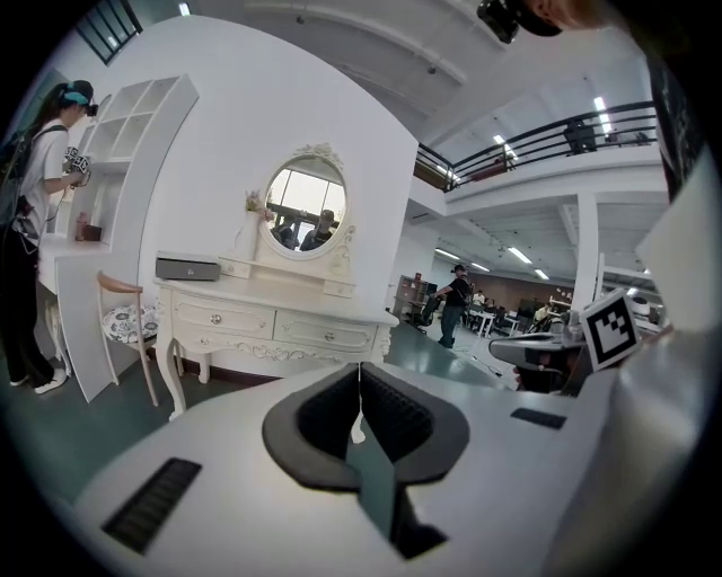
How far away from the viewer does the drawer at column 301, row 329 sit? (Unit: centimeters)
58.7 centimeters

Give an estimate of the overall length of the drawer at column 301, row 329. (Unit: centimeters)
37.8 centimeters

